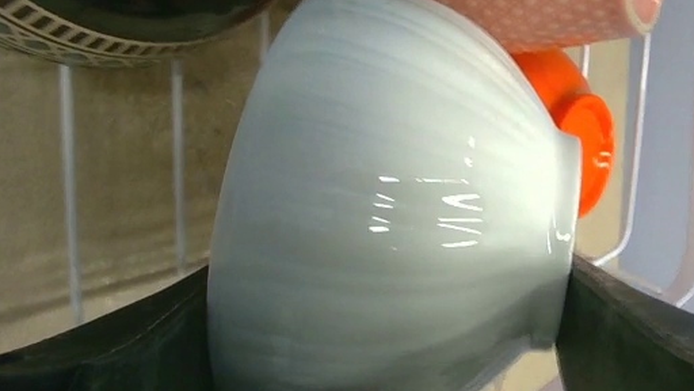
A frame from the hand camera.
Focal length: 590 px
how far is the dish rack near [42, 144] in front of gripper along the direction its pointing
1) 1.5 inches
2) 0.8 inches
1
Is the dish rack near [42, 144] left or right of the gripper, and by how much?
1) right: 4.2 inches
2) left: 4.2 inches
2
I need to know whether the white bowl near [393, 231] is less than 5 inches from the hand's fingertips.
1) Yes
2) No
1
